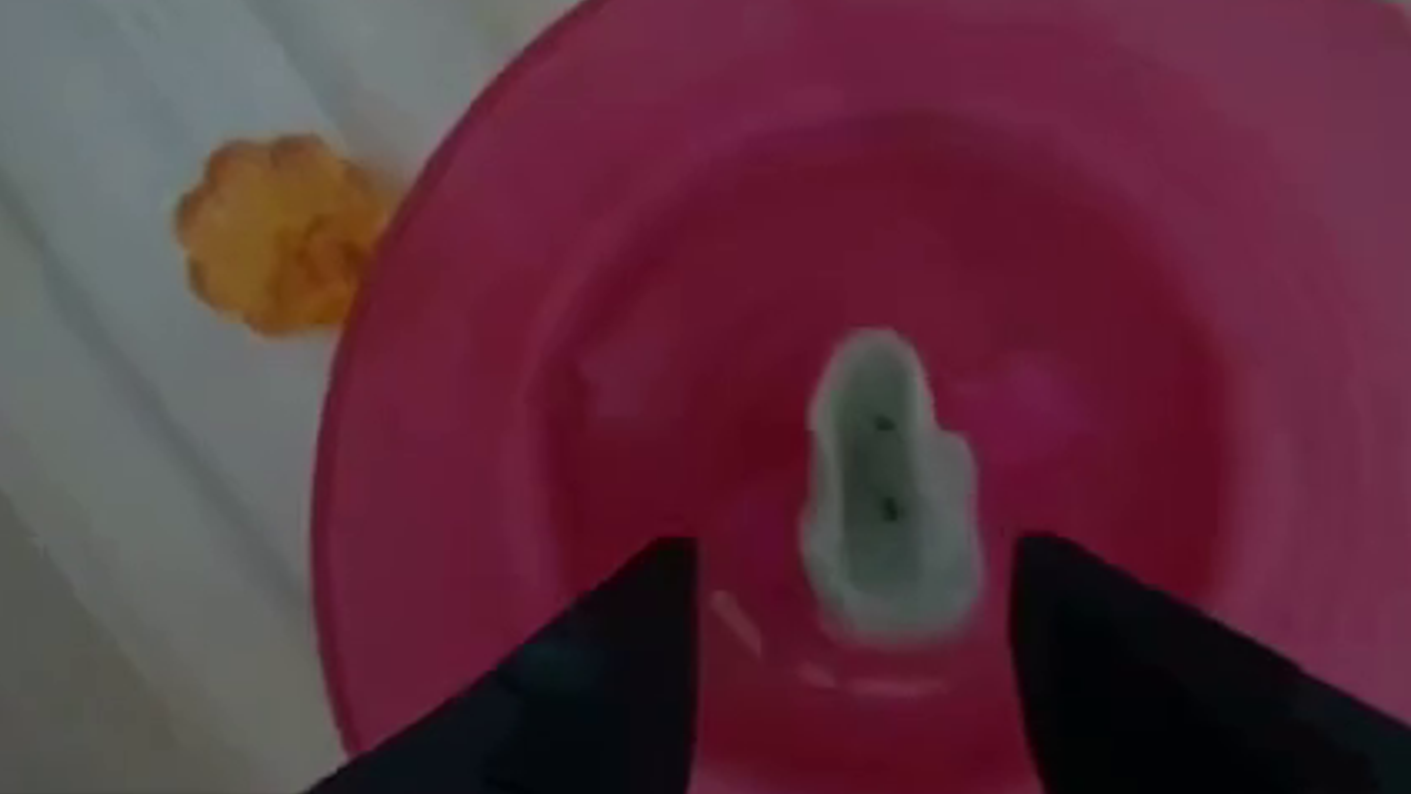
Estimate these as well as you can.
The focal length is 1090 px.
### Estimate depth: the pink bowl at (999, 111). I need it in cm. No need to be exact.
The camera is 14 centimetres from the pink bowl at (999, 111).

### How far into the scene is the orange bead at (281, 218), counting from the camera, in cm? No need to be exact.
I'd estimate 13 centimetres.

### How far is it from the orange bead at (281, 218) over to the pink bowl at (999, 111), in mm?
It comes to 89 millimetres.

